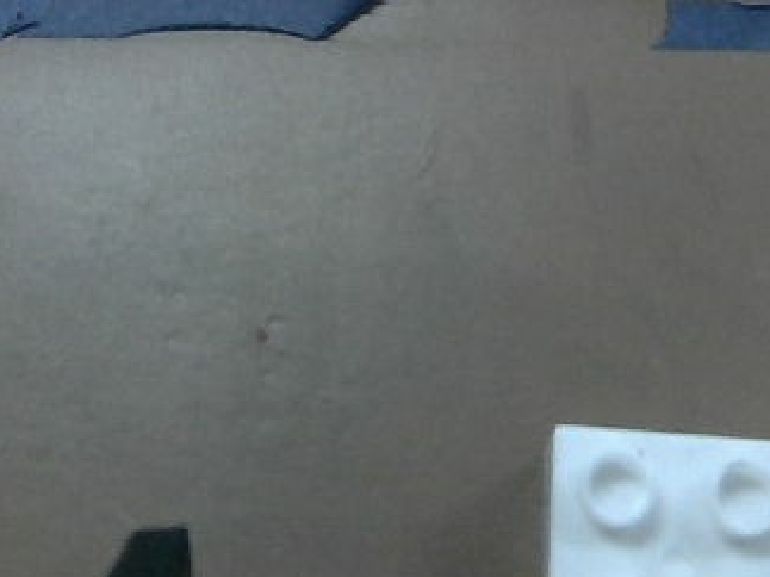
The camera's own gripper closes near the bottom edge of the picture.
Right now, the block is 3 centimetres from the gripper tips.
